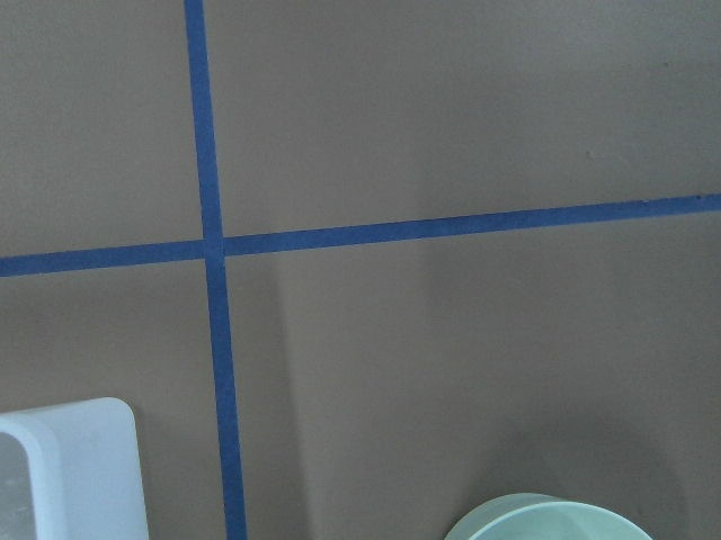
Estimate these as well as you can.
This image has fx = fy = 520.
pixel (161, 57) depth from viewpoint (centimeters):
27.3
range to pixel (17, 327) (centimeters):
25.8
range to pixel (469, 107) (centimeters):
28.3
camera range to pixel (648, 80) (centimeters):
29.2
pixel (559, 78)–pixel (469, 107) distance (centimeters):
5.4
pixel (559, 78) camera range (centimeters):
28.8
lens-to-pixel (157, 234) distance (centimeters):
26.6
